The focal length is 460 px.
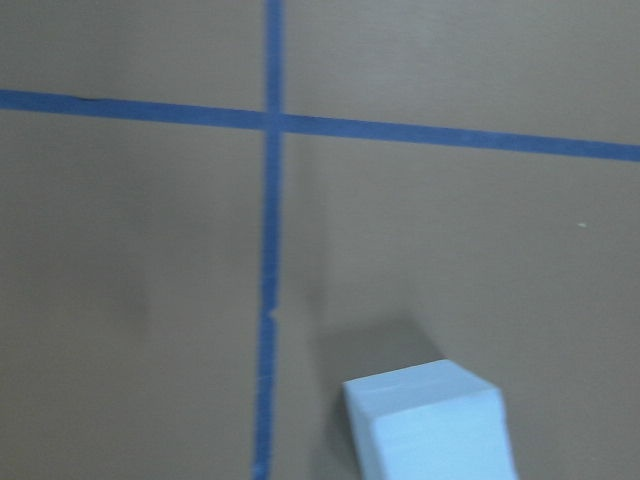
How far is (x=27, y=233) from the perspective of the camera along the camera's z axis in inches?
9.31

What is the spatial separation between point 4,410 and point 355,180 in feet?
0.71

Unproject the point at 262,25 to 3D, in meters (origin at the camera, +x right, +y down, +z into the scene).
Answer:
(-0.031, -0.116, 0.248)

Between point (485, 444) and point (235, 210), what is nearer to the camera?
point (485, 444)

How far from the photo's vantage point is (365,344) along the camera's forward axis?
0.25m

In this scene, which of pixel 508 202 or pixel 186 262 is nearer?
pixel 186 262

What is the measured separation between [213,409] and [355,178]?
14.5 cm

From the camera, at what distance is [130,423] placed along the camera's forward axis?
0.789 ft

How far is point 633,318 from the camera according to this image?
0.27 m

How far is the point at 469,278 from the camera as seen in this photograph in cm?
26.1

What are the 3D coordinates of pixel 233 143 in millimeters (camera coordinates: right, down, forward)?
(-46, -52, 246)

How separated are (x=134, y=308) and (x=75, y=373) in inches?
1.75

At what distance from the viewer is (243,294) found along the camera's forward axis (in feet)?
0.81

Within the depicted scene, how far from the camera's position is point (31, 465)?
236 millimetres

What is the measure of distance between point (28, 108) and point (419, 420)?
0.24m

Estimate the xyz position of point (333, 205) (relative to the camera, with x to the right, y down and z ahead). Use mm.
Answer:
(7, -20, 252)

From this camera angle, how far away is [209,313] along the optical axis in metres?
0.24

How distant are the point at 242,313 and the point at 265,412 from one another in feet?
0.18

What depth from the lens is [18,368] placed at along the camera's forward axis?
0.24 meters

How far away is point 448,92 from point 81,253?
21.6 cm
